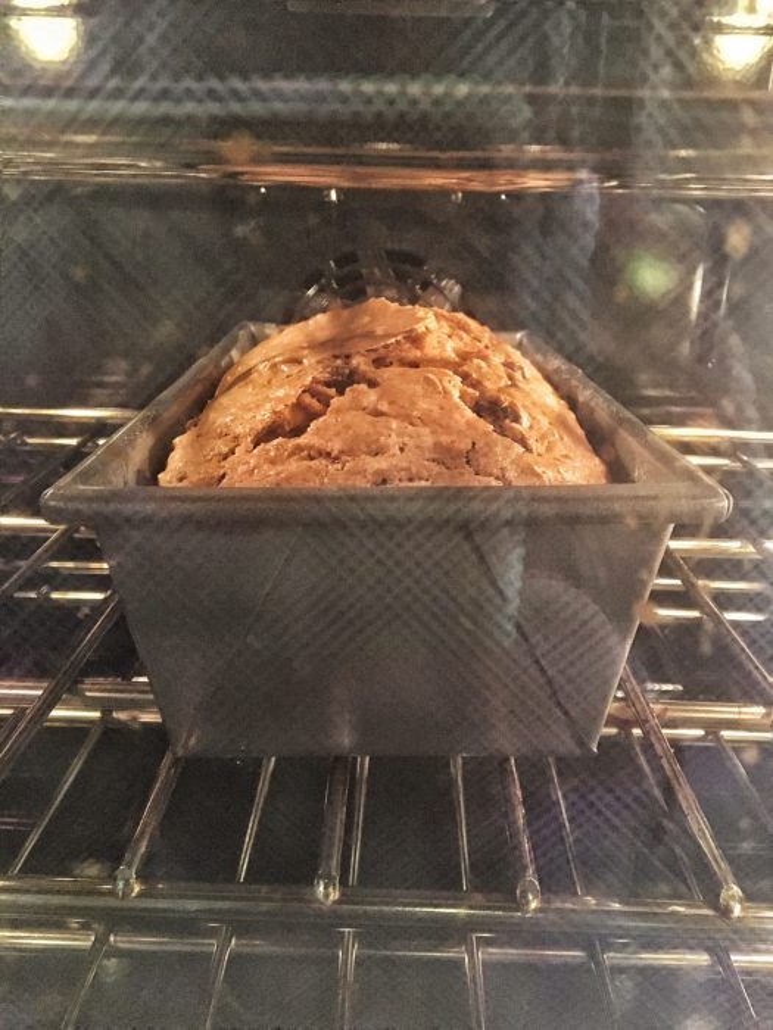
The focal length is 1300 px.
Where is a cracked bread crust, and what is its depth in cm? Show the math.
Pixel: (385, 409)
Edges: (173, 445), (570, 409)
Apparent span = sqrt((570 - 173)**2 + (445 - 409)**2) = 399 px
Physical span ~ 9.7 cm
Distance from the camera = focal length * physical span / apparent span = 1300 * 9.7 / 399 = 31.6 cm
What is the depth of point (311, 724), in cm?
27.7
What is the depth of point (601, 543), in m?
0.258
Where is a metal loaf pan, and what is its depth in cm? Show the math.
Pixel: (380, 589)
Edges: (115, 583), (645, 589)
Apparent span = sqrt((645 - 115)**2 + (589 - 583)**2) = 530 px
Physical span ~ 10.8 cm
Distance from the camera = focal length * physical span / apparent span = 1300 * 10.8 / 530 = 26.5 cm
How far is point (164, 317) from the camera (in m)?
0.371
